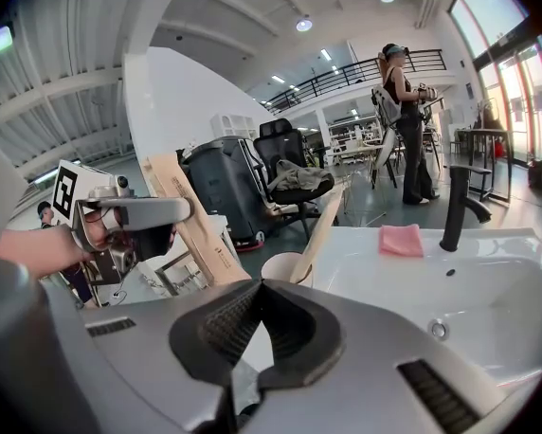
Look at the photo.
Question: quick q: the spot at pixel [214, 180] under 0.82 m from the cam? Reply YES or NO.
Answer: NO

Question: If I'm looking through this camera, how far away is the spot at pixel [210, 165]?
Answer: 1.13 m

Question: Distance of the spot at pixel [388, 190] from the lens?
Answer: 1.68 m

Question: Need depth of the spot at pixel [363, 177] from the camera.
Answer: 2.49 m

